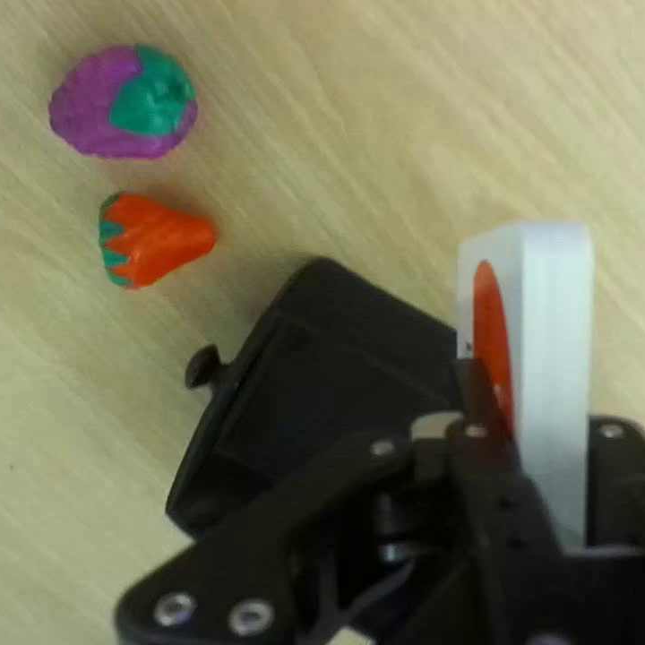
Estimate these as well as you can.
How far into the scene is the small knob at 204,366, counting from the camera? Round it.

13 inches

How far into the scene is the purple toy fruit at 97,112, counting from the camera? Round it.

10 inches

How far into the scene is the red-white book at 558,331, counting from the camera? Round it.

5 inches

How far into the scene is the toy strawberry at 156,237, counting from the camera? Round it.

12 inches

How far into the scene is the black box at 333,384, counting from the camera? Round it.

14 inches

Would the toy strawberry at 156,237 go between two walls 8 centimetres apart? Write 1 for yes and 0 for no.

1

